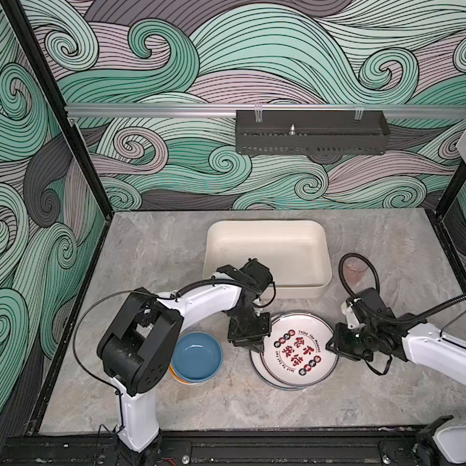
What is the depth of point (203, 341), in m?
0.827
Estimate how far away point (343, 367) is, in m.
0.889
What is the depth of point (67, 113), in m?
0.972
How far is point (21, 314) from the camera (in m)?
0.834
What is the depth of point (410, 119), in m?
1.034
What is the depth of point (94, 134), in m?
1.057
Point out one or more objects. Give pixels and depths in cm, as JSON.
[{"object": "black base rail", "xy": [31, 454], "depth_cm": 76.2}]
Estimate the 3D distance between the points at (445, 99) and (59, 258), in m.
1.175
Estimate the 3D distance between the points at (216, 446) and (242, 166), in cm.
80.0
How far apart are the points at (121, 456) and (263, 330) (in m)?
0.372
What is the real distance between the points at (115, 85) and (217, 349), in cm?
74.7
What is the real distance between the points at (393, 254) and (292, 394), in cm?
56.5
